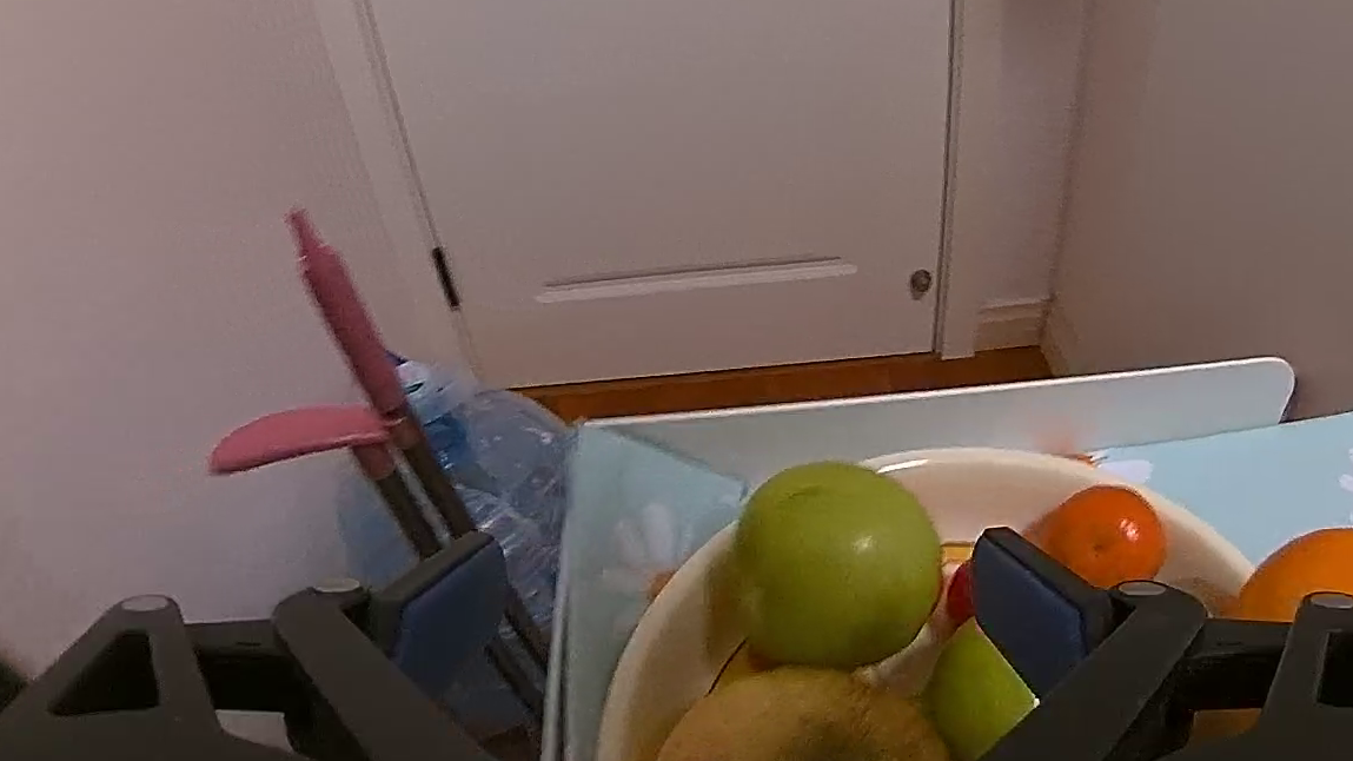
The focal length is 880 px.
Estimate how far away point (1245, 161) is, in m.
0.750
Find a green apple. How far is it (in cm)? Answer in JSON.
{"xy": [837, 580], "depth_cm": 19.5}
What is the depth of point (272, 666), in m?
0.085
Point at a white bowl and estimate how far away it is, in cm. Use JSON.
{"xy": [687, 633], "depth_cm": 24.2}
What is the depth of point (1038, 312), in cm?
141.5
